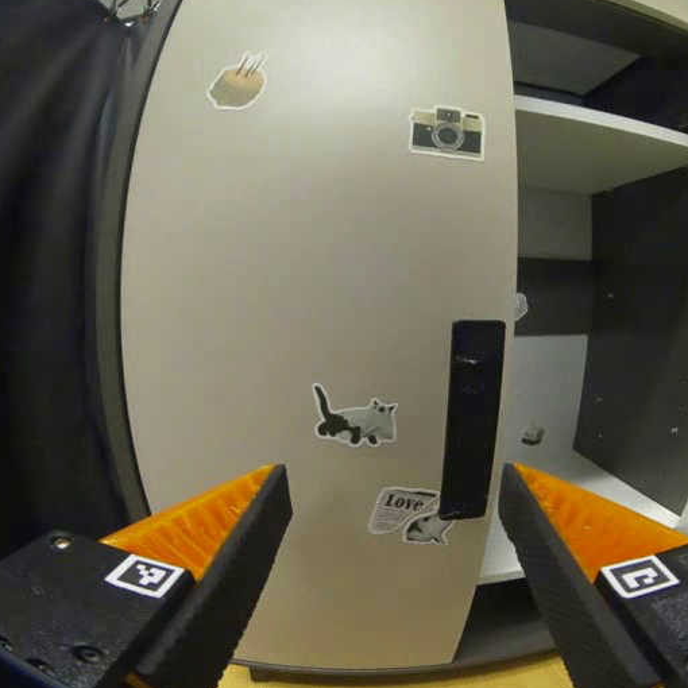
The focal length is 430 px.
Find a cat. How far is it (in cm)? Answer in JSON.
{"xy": [355, 420], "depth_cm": 25.6}
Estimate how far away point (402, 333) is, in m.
0.26
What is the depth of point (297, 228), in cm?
25.0
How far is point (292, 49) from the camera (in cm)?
24.8
